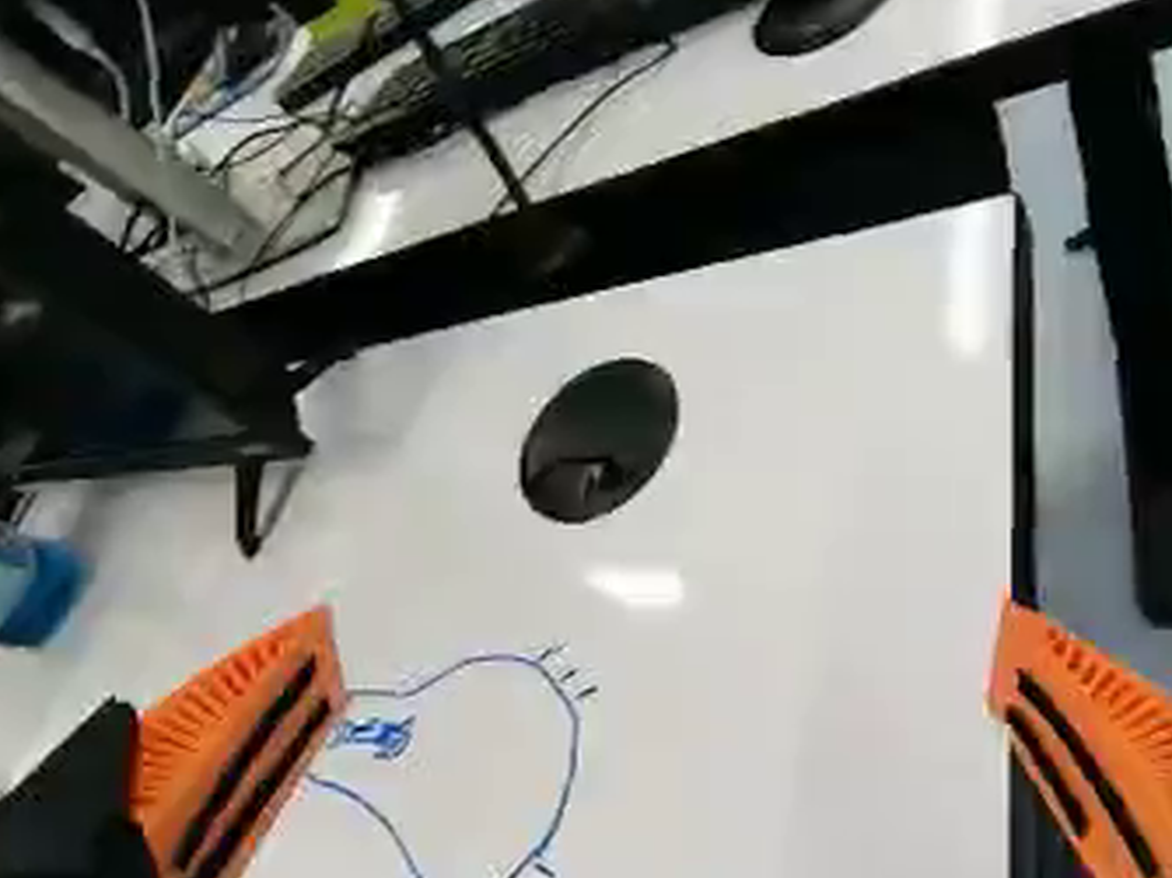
How wide must the gripper open to fit around the round black disc, in m? Roughly is fine. -> 0.09
Which one is closer up, the blue line drawing or the round black disc? -> blue line drawing
